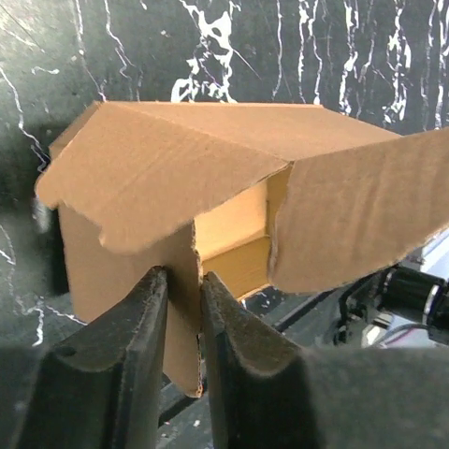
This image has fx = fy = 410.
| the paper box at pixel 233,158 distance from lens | 4.9in |
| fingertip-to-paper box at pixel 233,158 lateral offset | right by 0.6in |
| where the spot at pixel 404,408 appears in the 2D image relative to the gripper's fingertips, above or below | below |
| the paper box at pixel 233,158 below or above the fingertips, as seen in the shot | above |
